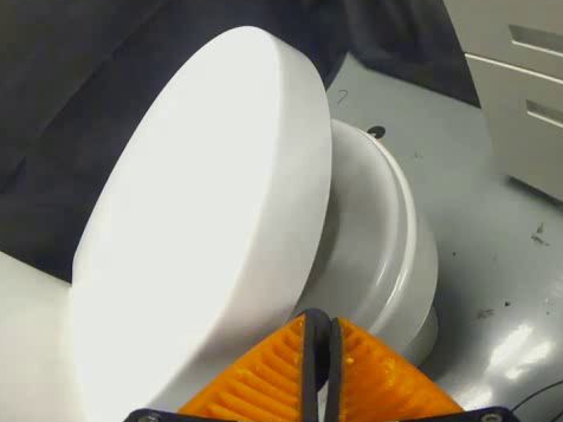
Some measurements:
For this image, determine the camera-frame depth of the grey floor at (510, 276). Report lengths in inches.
around 18.6 inches
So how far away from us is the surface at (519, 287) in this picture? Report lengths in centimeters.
around 45.2 centimeters
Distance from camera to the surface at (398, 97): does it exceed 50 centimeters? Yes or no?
yes
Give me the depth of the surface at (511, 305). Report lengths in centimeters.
around 44.7 centimeters
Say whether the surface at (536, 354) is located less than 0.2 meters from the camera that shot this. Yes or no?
no
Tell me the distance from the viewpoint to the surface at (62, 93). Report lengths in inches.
around 32.0 inches
